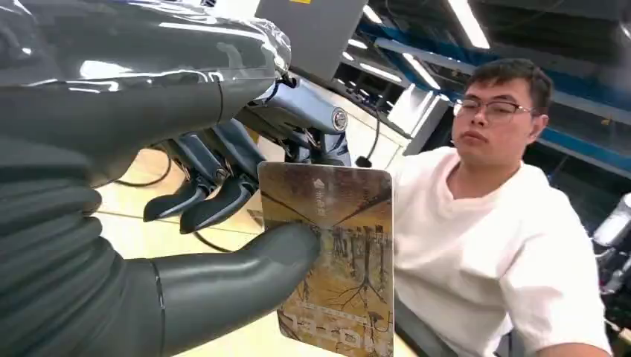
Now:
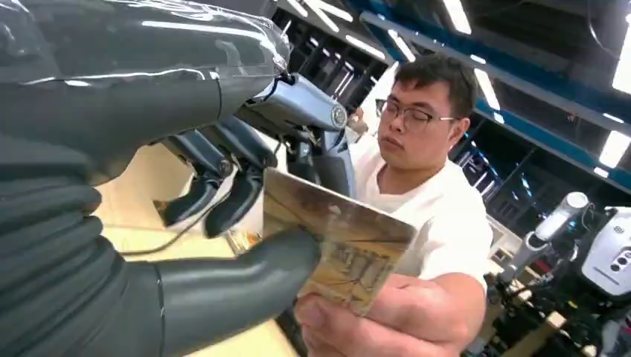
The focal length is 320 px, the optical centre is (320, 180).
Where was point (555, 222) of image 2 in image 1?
[615, 225]
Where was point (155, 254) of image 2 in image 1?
hidden
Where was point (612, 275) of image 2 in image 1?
out of view
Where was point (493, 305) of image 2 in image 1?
hidden
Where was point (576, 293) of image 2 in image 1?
out of view
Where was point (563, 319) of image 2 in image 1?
out of view
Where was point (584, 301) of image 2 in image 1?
out of view
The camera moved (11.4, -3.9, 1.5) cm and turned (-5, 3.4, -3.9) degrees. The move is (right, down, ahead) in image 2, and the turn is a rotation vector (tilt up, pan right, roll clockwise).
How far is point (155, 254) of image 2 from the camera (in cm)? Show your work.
In image 1: hidden, so can't triangulate
Depth by eye ~ 43.7 cm
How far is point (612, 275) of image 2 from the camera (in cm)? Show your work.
In image 1: out of view, so can't triangulate
Depth by eye ~ 131.8 cm
